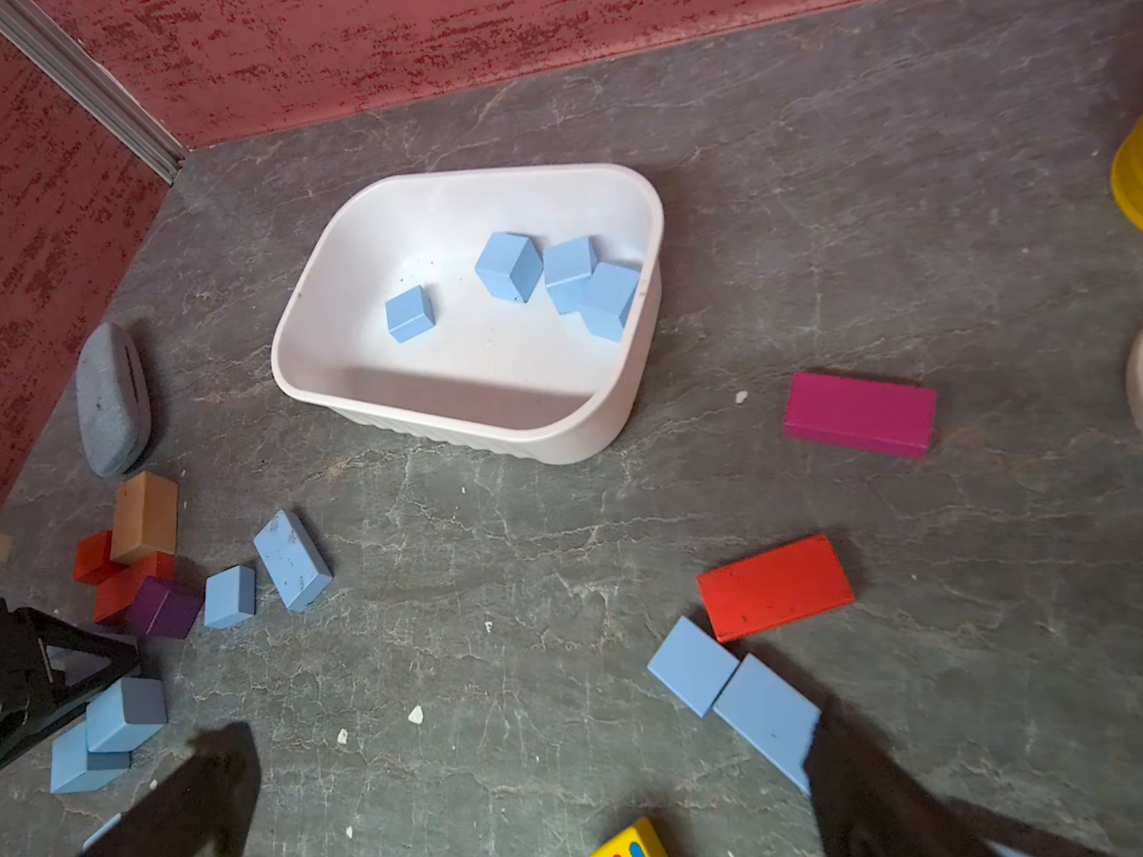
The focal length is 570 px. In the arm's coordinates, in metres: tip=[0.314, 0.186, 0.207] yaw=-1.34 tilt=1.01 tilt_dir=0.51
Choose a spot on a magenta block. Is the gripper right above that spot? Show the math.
Magenta block: at (867, 416)
Spot straight below the gripper: (698, 761)
Offset right in the image ~ 0.098 m
Offset up in the image ~ 0.135 m
Image right, in the arm's axes = (cos(yaw), sin(yaw)) = (cos(-1.34), sin(-1.34)) = (0.229, -0.973)
Image up, in the arm's axes = (-sin(yaw), cos(yaw)) = (0.973, 0.229)
Move = offset right * image right + offset up * image up = 0.098 * (0.229, -0.973) + 0.135 * (0.973, 0.229) = (0.154, -0.064) m
Goal = tip + move = (0.314, 0.186) + (0.154, -0.064) = (0.468, 0.122) m
Length of the move = sqrt(0.154**2 + (-0.064)**2) = 0.167 m
Lined up (within 0.02 m)? 0.167 >= 0.02, so no
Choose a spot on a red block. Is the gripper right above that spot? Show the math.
Red block: at (789, 584)
Spot straight below the gripper: (698, 761)
Offset right in the image ~ 0.050 m
Offset up in the image ~ 0.065 m
Image right, in the arm's axes = (cos(yaw), sin(yaw)) = (cos(-1.34), sin(-1.34)) = (0.229, -0.973)
Image up, in the arm's axes = (-sin(yaw), cos(yaw)) = (0.973, 0.229)
Move = offset right * image right + offset up * image up = 0.050 * (0.229, -0.973) + 0.065 * (0.973, 0.229) = (0.075, -0.034) m
Goal = tip + move = (0.314, 0.186) + (0.075, -0.034) = (0.389, 0.152) m
Length of the move = sqrt(0.075**2 + (-0.034)**2) = 0.082 m
Lined up (within 0.02 m)? 0.082 >= 0.02, so no
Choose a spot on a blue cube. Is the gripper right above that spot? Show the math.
Blue cube: at (510, 262)
Spot straight below the gripper: (698, 761)
Offset right in the image ~ -0.078 m
Offset up in the image ~ 0.265 m
Image right, in the arm's axes = (cos(yaw), sin(yaw)) = (cos(-1.34), sin(-1.34)) = (0.229, -0.973)
Image up, in the arm's axes = (-sin(yaw), cos(yaw)) = (0.973, 0.229)
Move = offset right * image right + offset up * image up = -0.078 * (0.229, -0.973) + 0.265 * (0.973, 0.229) = (0.240, 0.137) m
Goal = tip + move = (0.314, 0.186) + (0.240, 0.137) = (0.554, 0.323) m
Length of the move = sqrt(0.240**2 + 0.137**2) = 0.276 m
Lined up (within 0.02 m)? 0.276 >= 0.02, so no
